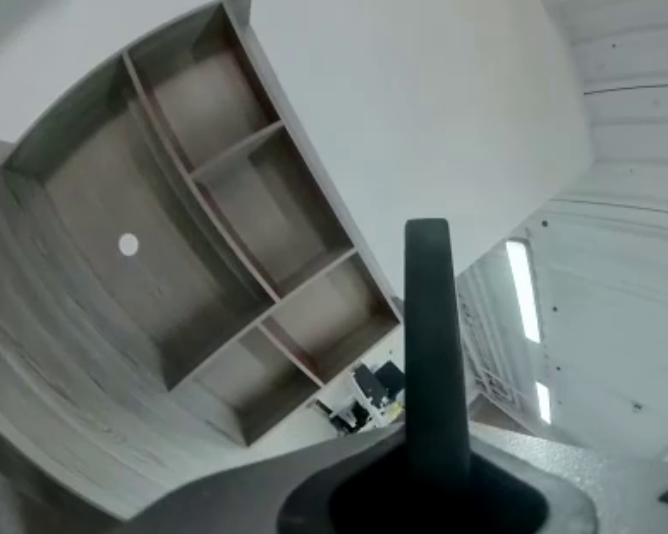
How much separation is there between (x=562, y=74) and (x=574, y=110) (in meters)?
0.203

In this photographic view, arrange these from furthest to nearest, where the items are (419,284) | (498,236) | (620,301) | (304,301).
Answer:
(620,301), (498,236), (304,301), (419,284)

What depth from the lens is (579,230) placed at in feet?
4.436

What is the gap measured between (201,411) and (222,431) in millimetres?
85

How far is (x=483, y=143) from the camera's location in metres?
0.764

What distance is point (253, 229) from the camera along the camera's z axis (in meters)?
0.643

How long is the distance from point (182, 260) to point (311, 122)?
1.438 feet

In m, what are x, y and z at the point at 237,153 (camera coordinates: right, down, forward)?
(-0.203, -0.229, 0.535)

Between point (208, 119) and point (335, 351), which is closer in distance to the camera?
point (208, 119)

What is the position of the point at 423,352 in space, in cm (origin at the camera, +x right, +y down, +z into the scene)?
(2.9, 2.9, 8.0)

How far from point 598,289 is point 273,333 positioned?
234.8 centimetres

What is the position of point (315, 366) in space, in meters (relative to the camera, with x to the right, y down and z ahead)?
(-0.062, 0.279, 0.722)

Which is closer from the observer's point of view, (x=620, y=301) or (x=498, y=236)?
(x=498, y=236)

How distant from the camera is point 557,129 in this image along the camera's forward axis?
33.54 inches

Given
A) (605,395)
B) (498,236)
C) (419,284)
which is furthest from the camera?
(605,395)

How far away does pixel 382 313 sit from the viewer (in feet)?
2.475

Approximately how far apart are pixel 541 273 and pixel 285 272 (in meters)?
2.412

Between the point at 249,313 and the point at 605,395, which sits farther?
the point at 605,395

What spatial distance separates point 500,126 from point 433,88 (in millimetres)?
316

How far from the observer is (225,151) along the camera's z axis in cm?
48.7

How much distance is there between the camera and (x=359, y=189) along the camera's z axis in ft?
2.278

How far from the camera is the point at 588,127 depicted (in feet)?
3.001

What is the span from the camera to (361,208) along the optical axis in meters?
0.705
